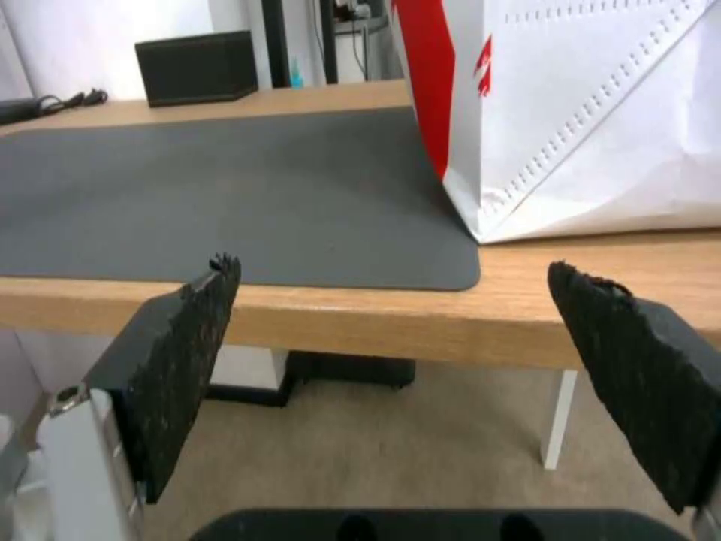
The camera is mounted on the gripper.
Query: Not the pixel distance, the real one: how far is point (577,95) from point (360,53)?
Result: approx. 184.0 cm
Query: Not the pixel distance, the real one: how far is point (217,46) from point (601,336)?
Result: approx. 78.0 cm
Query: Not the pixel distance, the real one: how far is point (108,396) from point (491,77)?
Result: approx. 20.7 cm
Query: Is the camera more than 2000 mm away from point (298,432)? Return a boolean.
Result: false
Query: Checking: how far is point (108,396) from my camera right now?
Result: approx. 7.1 cm
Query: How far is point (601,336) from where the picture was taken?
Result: approx. 10.0 cm
